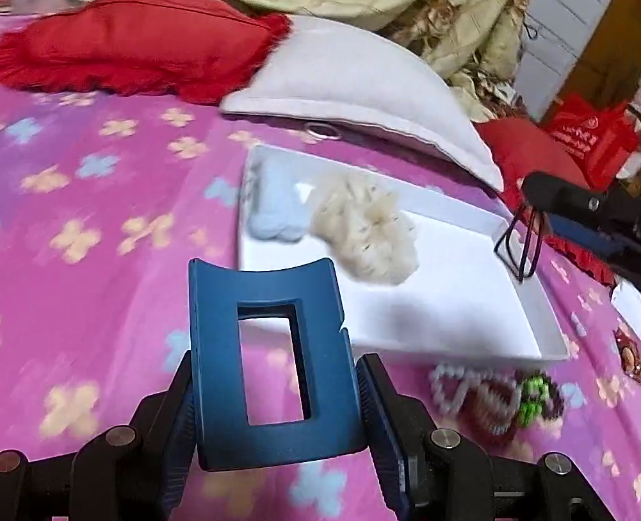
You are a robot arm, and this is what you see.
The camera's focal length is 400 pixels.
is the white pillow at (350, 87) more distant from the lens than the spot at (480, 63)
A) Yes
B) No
B
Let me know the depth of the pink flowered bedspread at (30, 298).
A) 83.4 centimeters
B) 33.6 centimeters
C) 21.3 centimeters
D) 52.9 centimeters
C
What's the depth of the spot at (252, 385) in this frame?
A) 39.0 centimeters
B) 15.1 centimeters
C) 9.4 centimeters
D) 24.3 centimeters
D
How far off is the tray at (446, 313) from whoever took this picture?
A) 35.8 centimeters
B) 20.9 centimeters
A
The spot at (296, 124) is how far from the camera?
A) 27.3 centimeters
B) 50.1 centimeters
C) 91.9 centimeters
B
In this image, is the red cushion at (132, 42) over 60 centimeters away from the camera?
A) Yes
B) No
B
